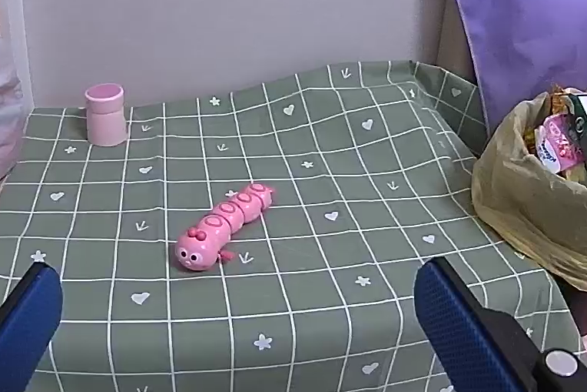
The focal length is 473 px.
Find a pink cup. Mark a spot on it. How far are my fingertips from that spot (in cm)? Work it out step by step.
Where the fingertips would meet: at (232, 267), depth ≈ 13.1 cm
Pink cup: at (104, 114), depth ≈ 54.8 cm
Ahead = object depth - fingertip depth = 54.8 - 13.1 = 41.7 cm
Right of the fingertips ≈ -15.3 cm
Down from the fingertips ≈ -7.0 cm
Straight-line distance = sqrt(ahead^2 + right^2 + down^2) = sqrt(41.7^2 + (-15.3)^2 + (-7.0)^2) = 45.0 cm
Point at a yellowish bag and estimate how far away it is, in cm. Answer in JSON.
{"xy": [575, 206], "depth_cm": 35.7}
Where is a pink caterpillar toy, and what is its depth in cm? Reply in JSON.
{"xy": [224, 225], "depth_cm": 42.4}
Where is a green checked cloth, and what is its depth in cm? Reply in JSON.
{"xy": [303, 329], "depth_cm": 35.0}
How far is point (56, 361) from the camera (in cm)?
32.3
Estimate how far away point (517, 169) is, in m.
0.42
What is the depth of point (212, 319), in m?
0.35
